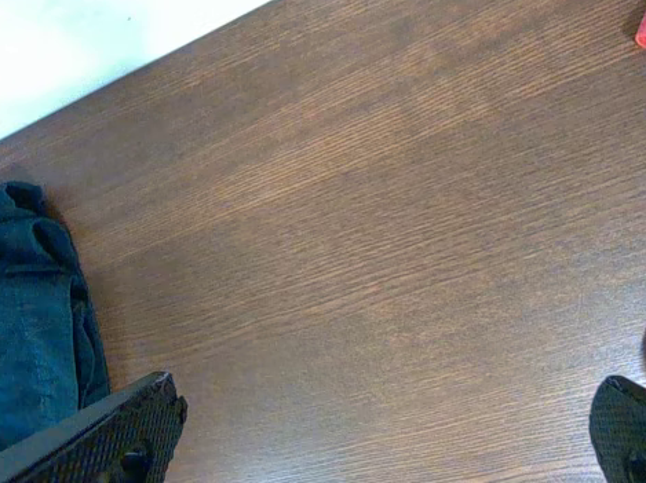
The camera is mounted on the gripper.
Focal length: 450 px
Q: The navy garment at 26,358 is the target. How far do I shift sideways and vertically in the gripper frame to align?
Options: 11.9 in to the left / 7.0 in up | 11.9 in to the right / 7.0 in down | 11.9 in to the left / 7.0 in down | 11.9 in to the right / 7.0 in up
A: 11.9 in to the left / 7.0 in down
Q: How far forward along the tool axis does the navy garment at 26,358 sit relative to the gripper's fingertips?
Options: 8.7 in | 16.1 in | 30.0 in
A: 8.7 in
